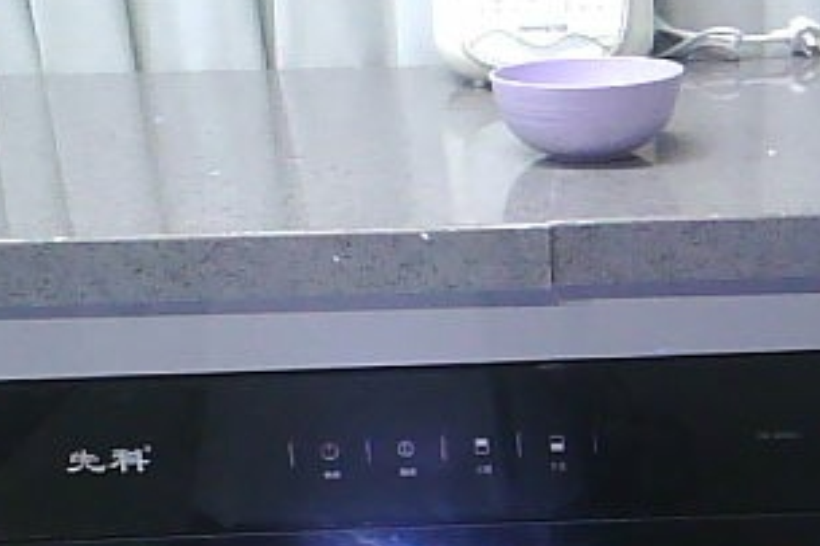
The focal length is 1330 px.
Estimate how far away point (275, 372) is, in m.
0.81
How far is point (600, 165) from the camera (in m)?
0.91
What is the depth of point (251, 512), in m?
0.85
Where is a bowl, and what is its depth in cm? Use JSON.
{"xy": [584, 106], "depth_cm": 86.5}
